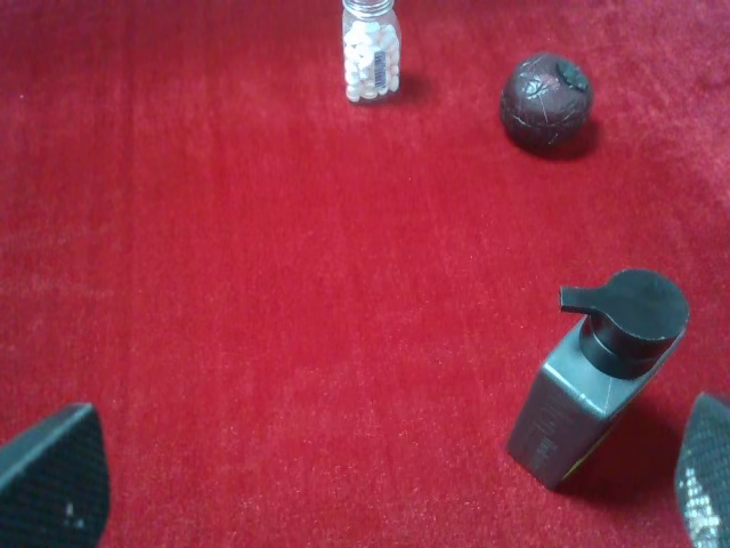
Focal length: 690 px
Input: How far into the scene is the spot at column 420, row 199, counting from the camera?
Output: Roughly 46.0 centimetres
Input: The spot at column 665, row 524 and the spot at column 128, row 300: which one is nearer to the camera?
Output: The spot at column 665, row 524
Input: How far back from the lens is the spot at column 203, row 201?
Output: Roughly 45.9 centimetres
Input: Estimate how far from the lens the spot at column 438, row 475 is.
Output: Roughly 36.0 centimetres
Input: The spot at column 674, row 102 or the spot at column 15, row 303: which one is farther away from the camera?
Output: The spot at column 674, row 102
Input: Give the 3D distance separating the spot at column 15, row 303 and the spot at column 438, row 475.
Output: Roughly 26.9 centimetres
